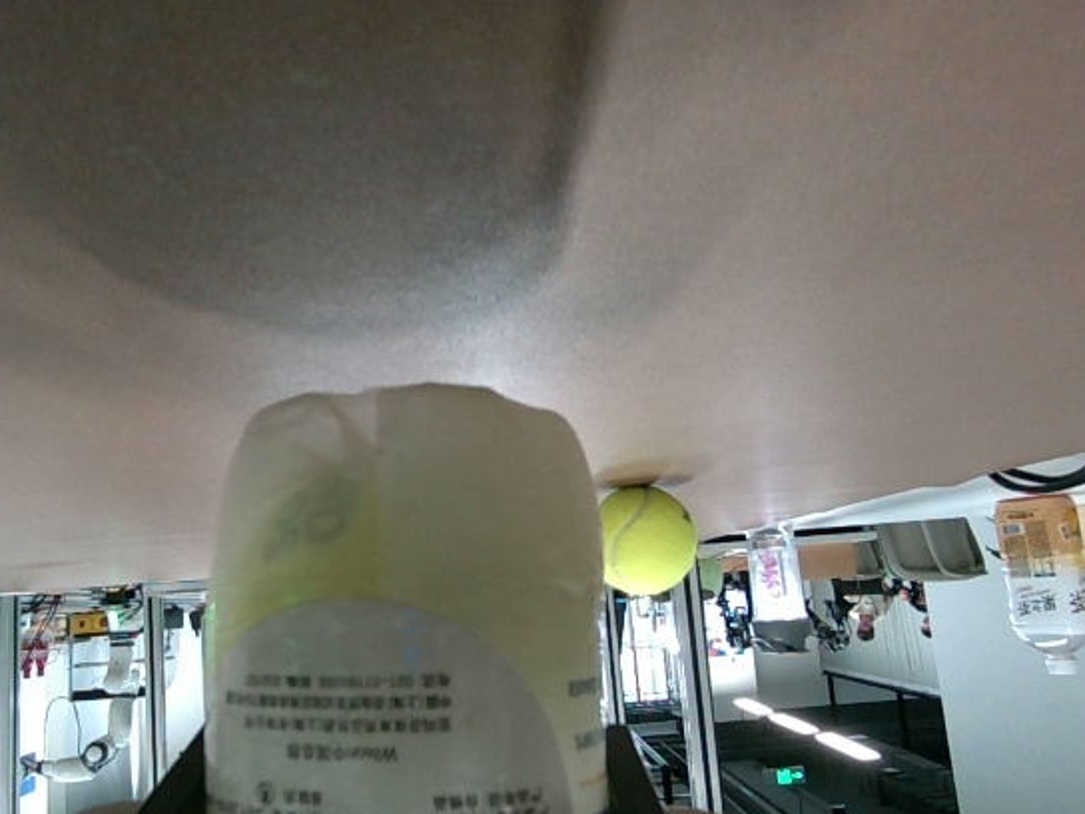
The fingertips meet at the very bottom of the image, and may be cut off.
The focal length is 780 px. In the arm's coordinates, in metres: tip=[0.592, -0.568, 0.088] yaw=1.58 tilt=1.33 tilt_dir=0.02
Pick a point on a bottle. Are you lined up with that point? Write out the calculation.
Bottle: pixel (407, 799)
Going straight down, the gripper lands at: (382, 341)
Error right in the picture ~ 0.004 m
Error up in the picture ~ 0.056 m (as if seen from straight overhead; perspective puts the point's pixel below the landing spot)
Picture right, in the arm's axes = (cos(yaw), sin(yaw)) = (cos(1.58), sin(1.58)) = (-0.009, 1.000)
Picture up, in the arm's axes = (-sin(yaw), cos(yaw)) = (-1.000, -0.009)
Move = error right * picture right + error up * picture up = 0.004 * (-0.009, 1.000) + 0.056 * (-1.000, -0.009) = (-0.056, 0.003) m
Goal = tip + move = (0.592, -0.568) + (-0.056, 0.003) = (0.536, -0.565) m
Length of the move = sqrt((-0.056)**2 + 0.003**2) = 0.056 m
Lined up (within 0.02 m)? 0.056 >= 0.02, so no
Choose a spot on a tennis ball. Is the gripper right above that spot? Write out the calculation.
Tennis ball: pixel (651, 537)
Going straight down, the gripper lands at: (382, 341)
Error right in the picture ~ 0.122 m
Error up in the picture ~ -0.284 m
Picture right, in the arm's axes = (cos(yaw), sin(yaw)) = (cos(1.58), sin(1.58)) = (-0.009, 1.000)
Picture up, in the arm's axes = (-sin(yaw), cos(yaw)) = (-1.000, -0.009)
Move = error right * picture right + error up * picture up = 0.122 * (-0.009, 1.000) + (-0.284) * (-1.000, -0.009) = (0.283, 0.125) m
Goal = tip + move = (0.592, -0.568) + (0.283, 0.125) = (0.875, -0.443) m
Length of the move = sqrt(0.283**2 + 0.125**2) = 0.309 m
Lined up (within 0.02 m)? 0.309 >= 0.02, so no
